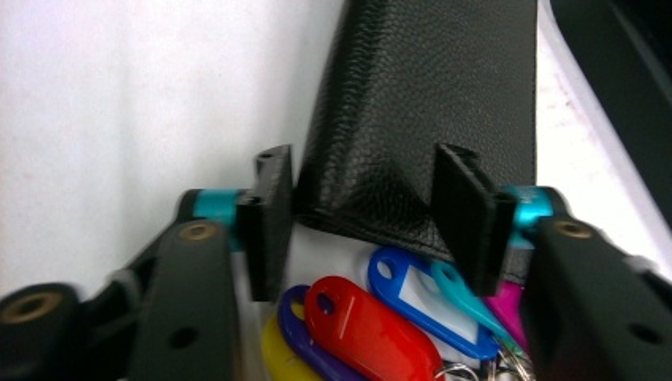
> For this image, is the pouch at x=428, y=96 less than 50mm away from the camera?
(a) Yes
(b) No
b
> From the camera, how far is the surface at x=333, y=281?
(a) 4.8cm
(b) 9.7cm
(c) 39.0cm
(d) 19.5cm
b
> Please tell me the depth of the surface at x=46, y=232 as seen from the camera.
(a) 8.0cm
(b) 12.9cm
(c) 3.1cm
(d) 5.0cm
a
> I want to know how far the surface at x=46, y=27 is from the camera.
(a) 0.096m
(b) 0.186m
a
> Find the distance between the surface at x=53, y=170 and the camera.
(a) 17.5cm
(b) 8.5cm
b
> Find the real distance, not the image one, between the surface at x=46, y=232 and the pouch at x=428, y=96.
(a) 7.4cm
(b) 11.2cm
b
